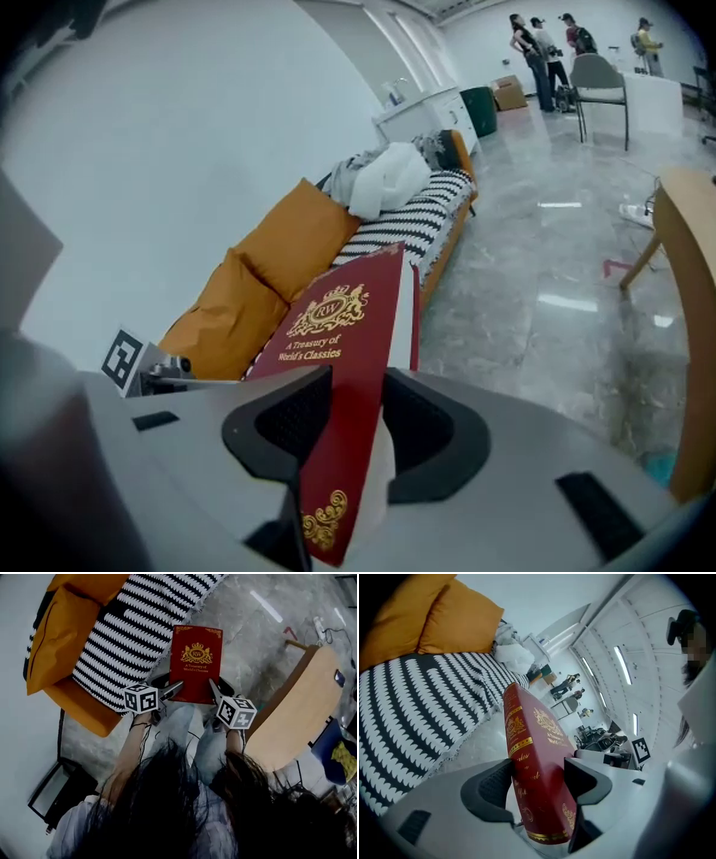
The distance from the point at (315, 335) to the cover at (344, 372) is 4.2 cm.
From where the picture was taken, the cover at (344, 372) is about 11.6 cm away.
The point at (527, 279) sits 57.8 cm from the camera.
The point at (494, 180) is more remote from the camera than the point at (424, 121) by 15.1 cm.
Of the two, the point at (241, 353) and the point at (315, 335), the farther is the point at (241, 353).
